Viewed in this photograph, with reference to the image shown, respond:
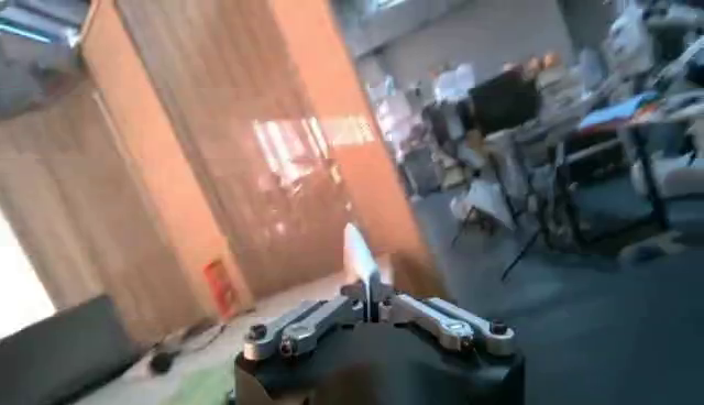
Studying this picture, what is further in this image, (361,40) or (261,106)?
(361,40)

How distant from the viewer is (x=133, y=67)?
140.5 cm

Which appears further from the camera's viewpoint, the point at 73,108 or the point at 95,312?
the point at 73,108

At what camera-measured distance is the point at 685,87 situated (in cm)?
234.2

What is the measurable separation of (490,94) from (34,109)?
2.36 meters

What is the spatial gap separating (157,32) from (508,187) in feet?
10.61

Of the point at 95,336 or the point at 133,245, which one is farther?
the point at 133,245

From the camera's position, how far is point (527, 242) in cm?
283.8

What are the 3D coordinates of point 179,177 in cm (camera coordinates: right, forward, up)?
(-67.2, 143.3, 10.0)

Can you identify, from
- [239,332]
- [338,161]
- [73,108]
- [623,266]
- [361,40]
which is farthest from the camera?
[361,40]

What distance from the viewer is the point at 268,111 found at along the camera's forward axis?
4.559 feet

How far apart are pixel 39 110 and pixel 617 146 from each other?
4576 millimetres

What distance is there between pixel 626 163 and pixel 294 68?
376.8 cm

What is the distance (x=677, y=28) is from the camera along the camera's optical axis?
243.6 cm

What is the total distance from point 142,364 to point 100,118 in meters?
1.14

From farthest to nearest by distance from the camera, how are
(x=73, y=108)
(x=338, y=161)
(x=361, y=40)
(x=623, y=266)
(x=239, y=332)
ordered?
1. (x=361, y=40)
2. (x=623, y=266)
3. (x=73, y=108)
4. (x=338, y=161)
5. (x=239, y=332)

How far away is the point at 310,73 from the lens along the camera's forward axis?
123.5 centimetres

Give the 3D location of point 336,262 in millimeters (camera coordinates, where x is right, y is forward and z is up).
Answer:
(-53, 1429, -233)

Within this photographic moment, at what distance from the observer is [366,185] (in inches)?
48.00

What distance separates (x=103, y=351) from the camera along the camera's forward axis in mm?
1107

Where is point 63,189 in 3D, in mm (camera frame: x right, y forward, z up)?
(-1263, 1589, 58)

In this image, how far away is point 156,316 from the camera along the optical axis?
1.55 meters

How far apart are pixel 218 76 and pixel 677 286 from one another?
142.5 centimetres
